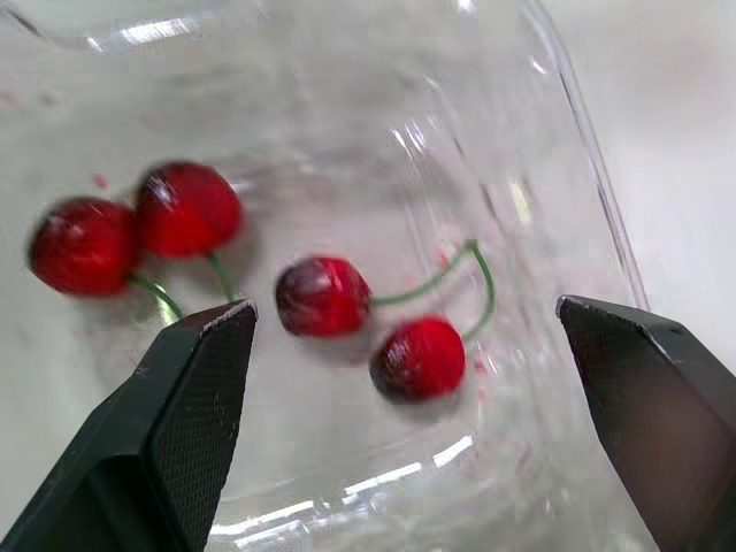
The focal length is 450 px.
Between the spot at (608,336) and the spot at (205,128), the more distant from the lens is the spot at (205,128).
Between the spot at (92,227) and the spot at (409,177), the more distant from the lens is the spot at (409,177).
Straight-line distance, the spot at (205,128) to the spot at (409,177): 7.4 cm.
